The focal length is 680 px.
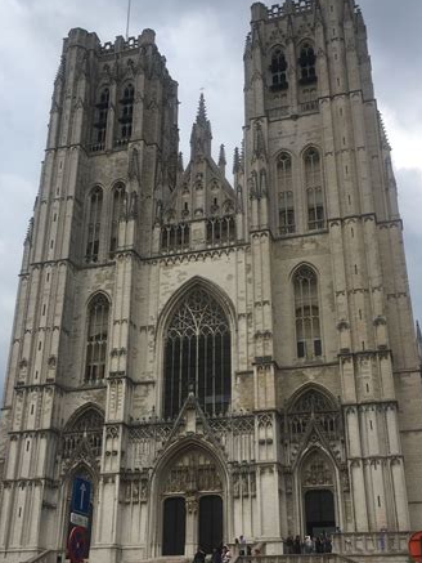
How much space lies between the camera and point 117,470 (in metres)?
32.2

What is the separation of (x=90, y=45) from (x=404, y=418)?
3325 cm

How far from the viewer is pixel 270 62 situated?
4455 cm

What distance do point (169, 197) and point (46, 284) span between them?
30.0 ft

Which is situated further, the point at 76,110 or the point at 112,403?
the point at 76,110

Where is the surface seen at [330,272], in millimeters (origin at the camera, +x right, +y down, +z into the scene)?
(6246, -467, 35819)

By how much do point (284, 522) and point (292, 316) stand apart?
416 inches

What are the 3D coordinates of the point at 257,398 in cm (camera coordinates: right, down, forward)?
(220, 549, 3176)

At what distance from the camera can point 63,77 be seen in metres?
47.0

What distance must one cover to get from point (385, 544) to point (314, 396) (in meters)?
8.77

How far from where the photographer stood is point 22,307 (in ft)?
132

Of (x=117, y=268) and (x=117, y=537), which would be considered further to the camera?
(x=117, y=268)

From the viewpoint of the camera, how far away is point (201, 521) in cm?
3183

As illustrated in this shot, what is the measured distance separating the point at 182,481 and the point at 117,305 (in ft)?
33.2

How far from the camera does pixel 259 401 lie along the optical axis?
104ft

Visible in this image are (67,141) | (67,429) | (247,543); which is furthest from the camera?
(67,141)

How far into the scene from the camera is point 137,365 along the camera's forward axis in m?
36.3

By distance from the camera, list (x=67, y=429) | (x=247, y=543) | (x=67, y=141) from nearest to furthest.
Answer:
(x=247, y=543), (x=67, y=429), (x=67, y=141)

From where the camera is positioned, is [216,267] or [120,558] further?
[216,267]

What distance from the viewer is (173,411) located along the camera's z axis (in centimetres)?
3486

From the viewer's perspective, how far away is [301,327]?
35.3 metres

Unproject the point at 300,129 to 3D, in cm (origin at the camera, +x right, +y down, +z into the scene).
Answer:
(531, -899, 4085)

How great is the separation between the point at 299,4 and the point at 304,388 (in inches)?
1086
